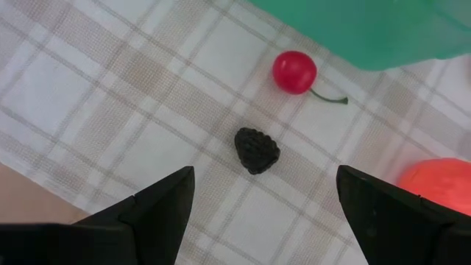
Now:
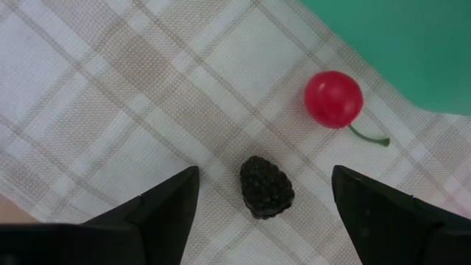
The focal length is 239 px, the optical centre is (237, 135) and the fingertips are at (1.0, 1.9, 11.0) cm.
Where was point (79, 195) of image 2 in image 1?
[108, 184]
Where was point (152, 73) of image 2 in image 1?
[153, 78]
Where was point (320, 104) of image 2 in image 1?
[284, 78]
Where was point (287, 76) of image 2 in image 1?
[258, 63]
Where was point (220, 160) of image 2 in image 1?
[216, 136]
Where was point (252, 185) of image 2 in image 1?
[244, 147]
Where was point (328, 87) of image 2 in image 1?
[288, 65]
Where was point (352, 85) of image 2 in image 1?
[305, 58]
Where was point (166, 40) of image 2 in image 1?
[160, 51]
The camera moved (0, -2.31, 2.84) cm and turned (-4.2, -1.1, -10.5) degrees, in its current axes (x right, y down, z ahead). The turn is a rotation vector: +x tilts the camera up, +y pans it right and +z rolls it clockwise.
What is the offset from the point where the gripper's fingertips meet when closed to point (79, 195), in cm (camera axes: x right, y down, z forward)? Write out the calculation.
Same point in image 1: (108, 184)
Lens distortion: small
Without the rotation = (108, 184) rotated by (4.2, 1.1, 10.5) degrees = (110, 142)
Shift in y = 142 - 195 = -53 px
Pixels from centre = 142 - 135 = 7 px
Depth = (focal length * move down - pixels from centre * move ahead) / shift = (239 * (-2.31) - 7 * 2.84) / (-53) = (-552.09 - 19.88) / (-53) = -571.97 / (-53) = 10.8 cm
Right of the camera ~ -7.3 cm
Down from the camera ~ 2.8 cm
From the fingertips = (right, down, depth) - fingertips = (-7.3, 2.8, 10.8) - (1.0, 1.9, 11.0) = (-8.3, 0.9, -0.2) cm
Between the fingers? no
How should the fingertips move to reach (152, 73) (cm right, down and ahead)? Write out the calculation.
Same point in image 1: (153, 78)
Lens distortion: small
Without the rotation = (153, 78) rotated by (4.2, 1.1, 10.5) degrees = (170, 45)
Shift in y = 45 - 73 = -28 px
Pixels from centre = 45 - 135 = -90 px
Depth = (focal length * move down - pixels from centre * move ahead) / shift = (239 * (-2.31) - (-90) * 2.84) / (-28) = (-552.09 - (-255.6)) / (-28) = -296.49 / (-28) = 10.6 cm
Right of the camera = (x - centre x) * depth / focal length = (152 - 237) * 10.6 / 239 = -3.8 cm
Down from the camera = (y - centre y) * depth / focal length = (73 - 135) * 10.6 / 239 = -2.7 cm
From the fingertips = (right, down, depth) - fingertips = (-3.8, -2.7, 10.6) - (1.0, 1.9, 11.0) = (-4.8, -4.6, -0.4) cm
Between the fingers? no
